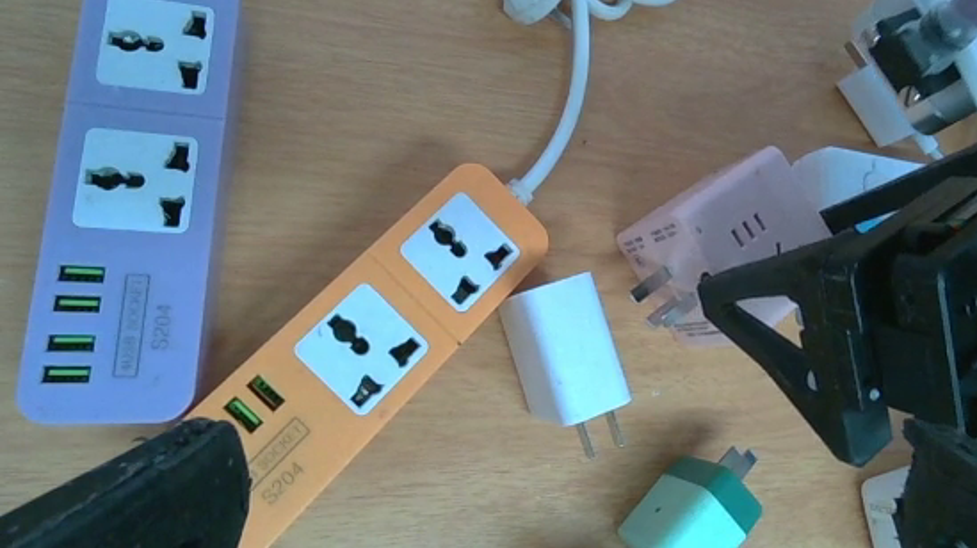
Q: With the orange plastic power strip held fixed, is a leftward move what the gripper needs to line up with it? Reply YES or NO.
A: YES
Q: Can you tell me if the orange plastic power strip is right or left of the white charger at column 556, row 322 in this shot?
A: Left
